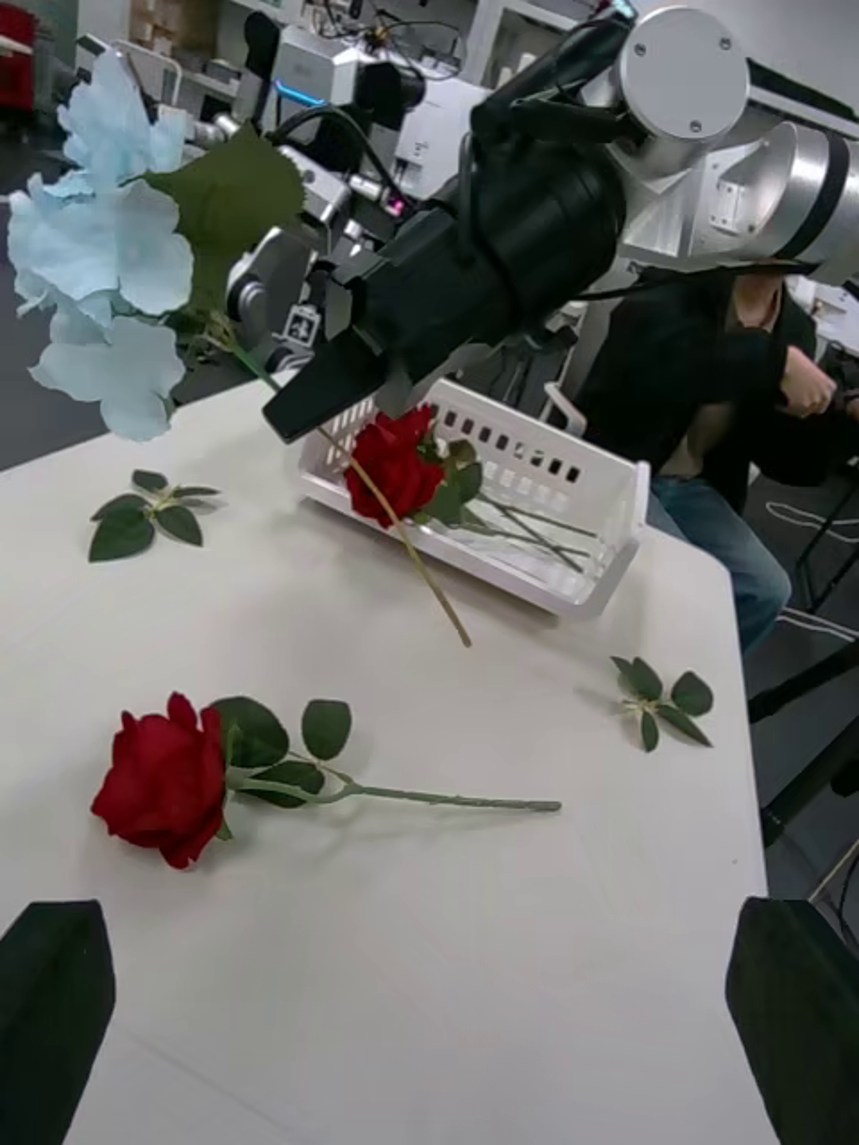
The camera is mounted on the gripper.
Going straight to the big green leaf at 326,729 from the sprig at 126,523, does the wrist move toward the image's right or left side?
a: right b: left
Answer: a
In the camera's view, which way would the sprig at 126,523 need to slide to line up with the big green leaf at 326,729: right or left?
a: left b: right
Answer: b
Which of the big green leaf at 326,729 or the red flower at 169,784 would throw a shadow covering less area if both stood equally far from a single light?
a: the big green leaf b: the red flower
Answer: a
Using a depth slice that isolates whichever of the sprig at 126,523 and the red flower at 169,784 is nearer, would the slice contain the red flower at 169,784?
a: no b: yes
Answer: b
